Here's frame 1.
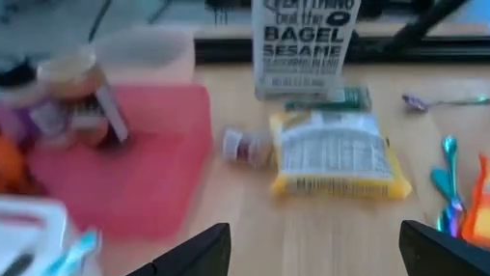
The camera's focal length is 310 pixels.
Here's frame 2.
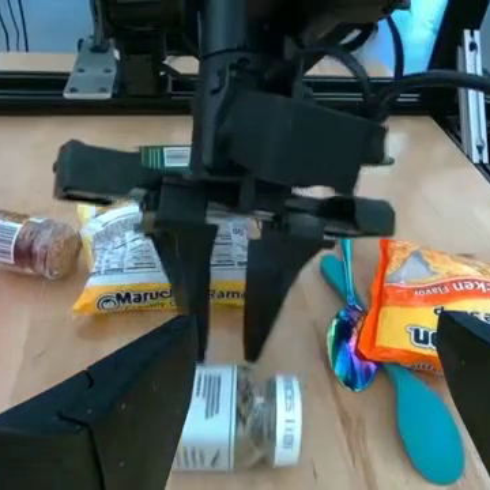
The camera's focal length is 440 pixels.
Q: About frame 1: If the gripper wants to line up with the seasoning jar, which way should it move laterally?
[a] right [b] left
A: b
